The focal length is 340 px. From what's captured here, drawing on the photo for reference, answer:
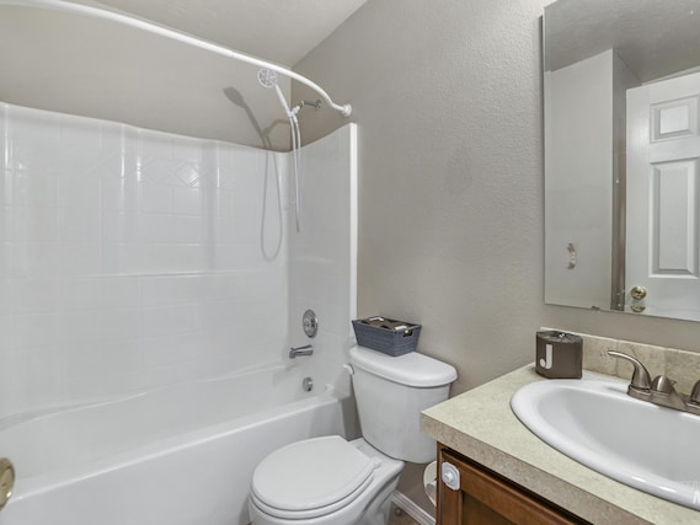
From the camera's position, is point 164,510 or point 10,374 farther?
point 10,374

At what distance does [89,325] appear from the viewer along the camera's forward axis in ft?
5.78

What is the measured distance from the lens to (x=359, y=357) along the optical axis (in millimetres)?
1371

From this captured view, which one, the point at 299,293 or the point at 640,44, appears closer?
the point at 640,44

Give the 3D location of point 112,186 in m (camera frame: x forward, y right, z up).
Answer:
(1.80, -1.22, 0.39)

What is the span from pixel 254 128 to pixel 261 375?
162cm

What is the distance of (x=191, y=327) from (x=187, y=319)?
0.18ft

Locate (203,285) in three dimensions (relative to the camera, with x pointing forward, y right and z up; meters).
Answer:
(2.06, -0.87, -0.14)

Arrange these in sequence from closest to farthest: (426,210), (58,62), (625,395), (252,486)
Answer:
(625,395), (252,486), (426,210), (58,62)

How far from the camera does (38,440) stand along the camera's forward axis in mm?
1537

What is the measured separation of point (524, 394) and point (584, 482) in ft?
0.93

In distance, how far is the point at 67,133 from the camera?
5.58 ft

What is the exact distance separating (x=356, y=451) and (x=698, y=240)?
1.20 metres

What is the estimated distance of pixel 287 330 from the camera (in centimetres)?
234

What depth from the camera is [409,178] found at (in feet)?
4.83

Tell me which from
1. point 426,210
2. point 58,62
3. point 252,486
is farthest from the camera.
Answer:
point 58,62

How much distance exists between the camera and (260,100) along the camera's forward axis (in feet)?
7.60

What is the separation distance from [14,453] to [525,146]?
7.44 ft

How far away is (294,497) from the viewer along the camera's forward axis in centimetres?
102

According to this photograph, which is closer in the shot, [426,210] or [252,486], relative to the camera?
[252,486]

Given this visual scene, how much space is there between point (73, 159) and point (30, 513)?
1.48m

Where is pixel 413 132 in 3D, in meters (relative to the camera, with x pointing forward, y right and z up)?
(1.44, 0.28, 0.56)

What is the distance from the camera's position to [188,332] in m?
2.01
